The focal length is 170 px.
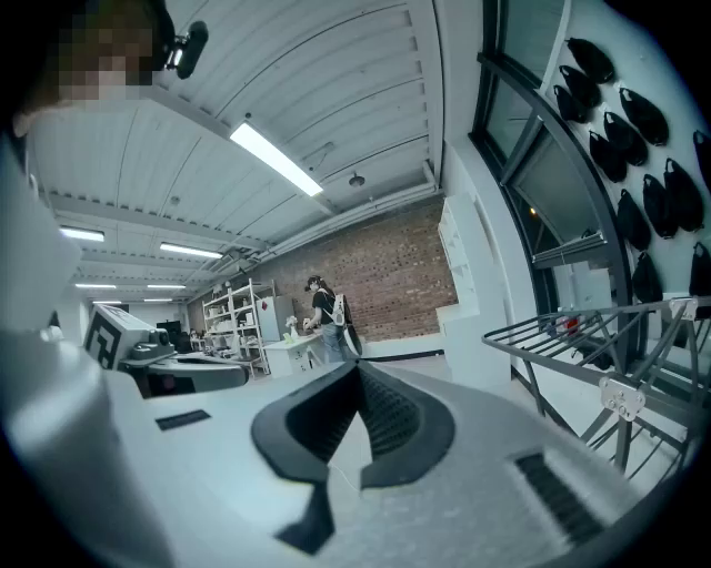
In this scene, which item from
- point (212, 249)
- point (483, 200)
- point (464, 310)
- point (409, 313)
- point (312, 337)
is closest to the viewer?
point (483, 200)

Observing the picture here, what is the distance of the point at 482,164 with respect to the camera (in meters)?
1.29

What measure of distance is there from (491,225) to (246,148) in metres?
2.27

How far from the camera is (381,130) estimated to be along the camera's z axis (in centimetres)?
152.3

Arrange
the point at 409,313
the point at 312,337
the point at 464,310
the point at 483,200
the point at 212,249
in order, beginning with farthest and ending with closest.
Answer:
the point at 212,249 > the point at 409,313 > the point at 312,337 > the point at 464,310 > the point at 483,200

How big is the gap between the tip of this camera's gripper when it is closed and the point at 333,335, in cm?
214.5

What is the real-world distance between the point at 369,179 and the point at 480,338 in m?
2.55

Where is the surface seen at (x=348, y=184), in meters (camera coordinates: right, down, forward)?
(-0.183, -1.460, 2.411)

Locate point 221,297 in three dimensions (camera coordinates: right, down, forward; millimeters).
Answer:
(-3480, 507, 3484)

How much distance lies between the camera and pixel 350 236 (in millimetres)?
3044

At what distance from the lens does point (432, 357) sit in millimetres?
2333

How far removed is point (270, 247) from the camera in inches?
127.31

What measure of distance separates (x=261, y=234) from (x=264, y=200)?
117.7cm

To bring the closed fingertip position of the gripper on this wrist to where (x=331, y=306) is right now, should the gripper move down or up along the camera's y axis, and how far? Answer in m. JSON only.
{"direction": "down", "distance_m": 0.330}

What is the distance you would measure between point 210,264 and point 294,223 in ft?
8.81

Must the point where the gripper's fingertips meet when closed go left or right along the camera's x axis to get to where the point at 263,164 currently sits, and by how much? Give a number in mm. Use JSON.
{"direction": "left", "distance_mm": 935}

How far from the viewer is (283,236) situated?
345.5 centimetres

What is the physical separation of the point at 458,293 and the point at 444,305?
305mm

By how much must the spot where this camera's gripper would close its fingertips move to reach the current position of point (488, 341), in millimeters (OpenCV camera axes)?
(533, 208, 455)

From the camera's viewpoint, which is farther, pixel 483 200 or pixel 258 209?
pixel 258 209

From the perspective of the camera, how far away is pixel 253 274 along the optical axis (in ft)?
13.09

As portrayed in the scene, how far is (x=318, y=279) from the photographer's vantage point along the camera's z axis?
2317 mm

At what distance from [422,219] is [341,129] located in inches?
71.30

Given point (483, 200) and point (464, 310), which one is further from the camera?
point (464, 310)

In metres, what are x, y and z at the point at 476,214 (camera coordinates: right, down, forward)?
(1.105, -0.603, 1.349)

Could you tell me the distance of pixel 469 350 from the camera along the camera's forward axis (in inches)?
52.12

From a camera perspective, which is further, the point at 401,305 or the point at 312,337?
the point at 401,305
